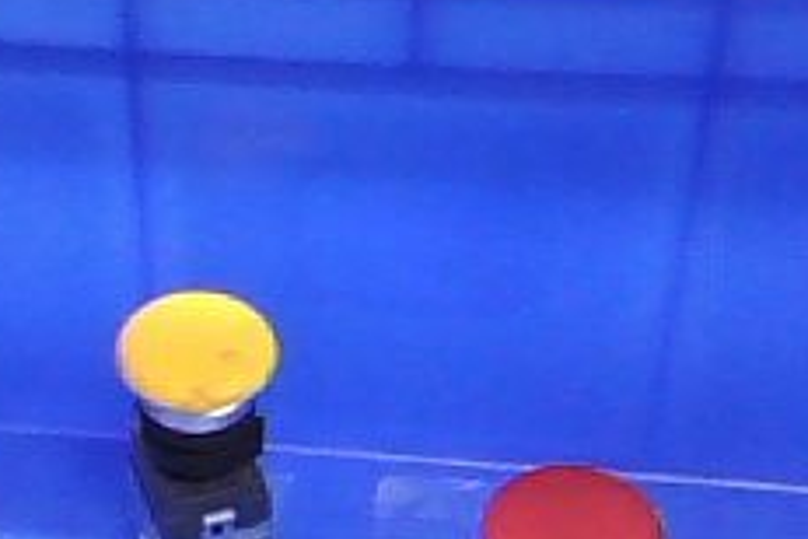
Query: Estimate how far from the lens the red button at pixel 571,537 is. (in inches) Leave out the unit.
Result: 14.4
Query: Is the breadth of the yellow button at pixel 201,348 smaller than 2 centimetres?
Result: No.
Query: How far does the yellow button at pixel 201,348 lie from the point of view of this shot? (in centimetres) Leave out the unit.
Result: 41.4
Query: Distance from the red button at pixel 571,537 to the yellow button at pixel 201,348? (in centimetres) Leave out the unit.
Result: 10.0
